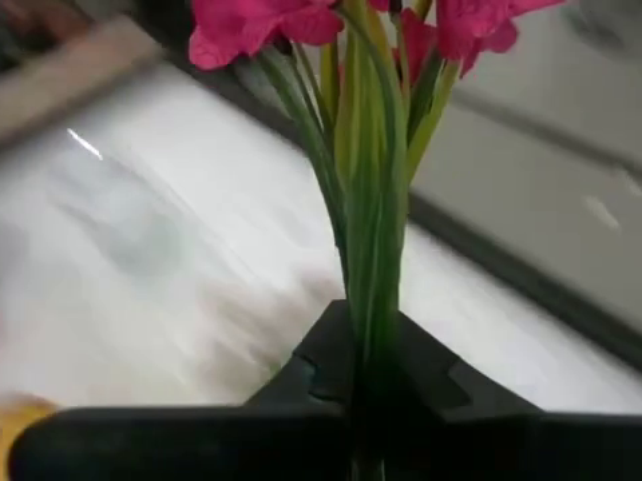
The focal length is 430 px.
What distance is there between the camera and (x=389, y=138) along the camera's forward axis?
0.08m

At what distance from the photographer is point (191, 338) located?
13.62 inches

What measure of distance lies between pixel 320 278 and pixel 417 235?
0.295ft

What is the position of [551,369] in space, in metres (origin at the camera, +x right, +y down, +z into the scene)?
(0.151, 0.084, 0.278)

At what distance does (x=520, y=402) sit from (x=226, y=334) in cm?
30.4

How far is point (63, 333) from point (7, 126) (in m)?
0.41

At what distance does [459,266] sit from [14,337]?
0.39 meters

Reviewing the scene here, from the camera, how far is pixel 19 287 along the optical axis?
1.372 feet

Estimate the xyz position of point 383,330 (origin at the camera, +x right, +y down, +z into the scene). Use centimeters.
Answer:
(1.2, 1.8, 8.4)

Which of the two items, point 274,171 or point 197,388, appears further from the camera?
point 274,171

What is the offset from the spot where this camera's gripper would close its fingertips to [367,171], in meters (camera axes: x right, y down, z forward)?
(-0.003, -0.032, -0.027)

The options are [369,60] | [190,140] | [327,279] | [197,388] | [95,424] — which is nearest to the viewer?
[95,424]

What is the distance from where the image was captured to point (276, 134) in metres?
0.49

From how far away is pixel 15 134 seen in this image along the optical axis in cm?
58.2

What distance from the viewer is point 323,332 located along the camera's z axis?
0.09m

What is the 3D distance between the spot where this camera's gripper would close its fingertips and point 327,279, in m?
0.25

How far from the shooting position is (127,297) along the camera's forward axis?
0.39m

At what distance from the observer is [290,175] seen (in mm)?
446

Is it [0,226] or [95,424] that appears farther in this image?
[0,226]

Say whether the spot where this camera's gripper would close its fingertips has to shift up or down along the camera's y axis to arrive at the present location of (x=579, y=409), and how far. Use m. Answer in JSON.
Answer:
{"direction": "down", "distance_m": 0.085}

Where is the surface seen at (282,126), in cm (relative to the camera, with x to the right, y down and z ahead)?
(-4.2, -12.7, 48.1)

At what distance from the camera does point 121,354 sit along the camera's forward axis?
0.35m

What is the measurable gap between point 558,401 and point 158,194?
41.0 cm

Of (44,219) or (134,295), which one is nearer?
(134,295)

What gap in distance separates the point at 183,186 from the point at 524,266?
1.129 feet

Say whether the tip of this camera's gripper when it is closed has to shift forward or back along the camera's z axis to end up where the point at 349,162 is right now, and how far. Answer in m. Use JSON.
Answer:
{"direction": "back", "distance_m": 0.026}

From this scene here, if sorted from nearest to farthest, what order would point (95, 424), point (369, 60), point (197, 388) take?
point (95, 424) → point (369, 60) → point (197, 388)
